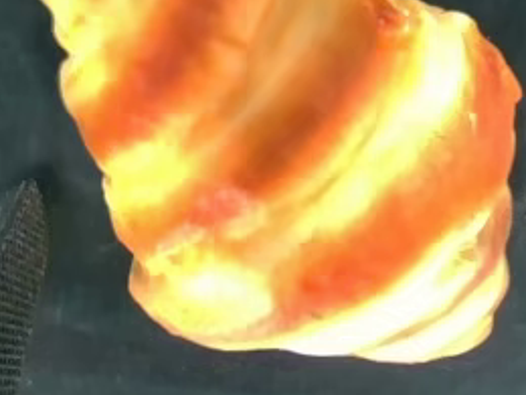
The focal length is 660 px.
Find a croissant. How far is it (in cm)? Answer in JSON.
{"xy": [278, 118], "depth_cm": 9.9}
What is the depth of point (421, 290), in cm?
11.8
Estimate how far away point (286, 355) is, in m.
0.205
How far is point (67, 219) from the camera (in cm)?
15.1
